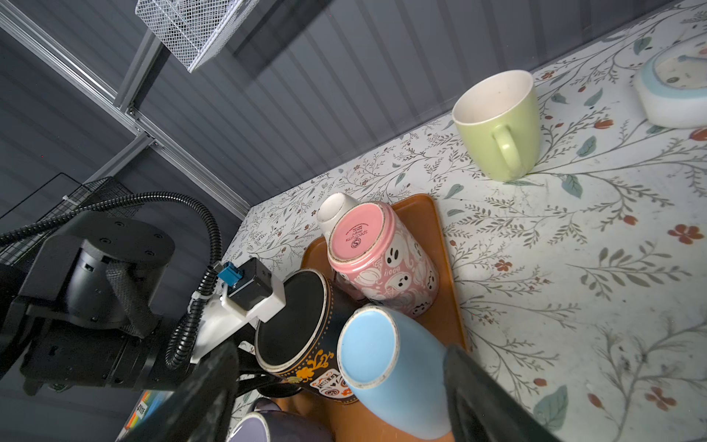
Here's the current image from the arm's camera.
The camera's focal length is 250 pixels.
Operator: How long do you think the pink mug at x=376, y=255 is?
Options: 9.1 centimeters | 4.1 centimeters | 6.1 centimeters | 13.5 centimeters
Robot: 13.5 centimeters
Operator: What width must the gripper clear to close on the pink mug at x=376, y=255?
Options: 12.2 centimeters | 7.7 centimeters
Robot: 7.7 centimeters
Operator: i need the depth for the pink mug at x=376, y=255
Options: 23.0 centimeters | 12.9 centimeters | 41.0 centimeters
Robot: 23.0 centimeters
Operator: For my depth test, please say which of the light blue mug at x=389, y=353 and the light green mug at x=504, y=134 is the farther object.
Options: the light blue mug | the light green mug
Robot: the light green mug
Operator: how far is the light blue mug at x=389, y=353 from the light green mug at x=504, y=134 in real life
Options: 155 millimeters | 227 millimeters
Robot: 227 millimeters
